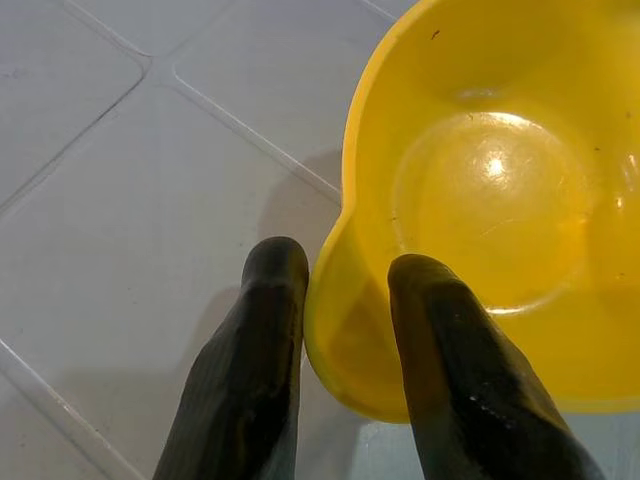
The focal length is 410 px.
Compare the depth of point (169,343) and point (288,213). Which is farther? Point (288,213)
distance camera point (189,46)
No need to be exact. 18 cm
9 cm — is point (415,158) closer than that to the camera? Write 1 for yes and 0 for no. 0
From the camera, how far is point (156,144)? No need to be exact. 16 cm
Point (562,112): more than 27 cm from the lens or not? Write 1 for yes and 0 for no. 0
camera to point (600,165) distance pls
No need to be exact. 14 cm
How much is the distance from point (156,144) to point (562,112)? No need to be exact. 15 cm
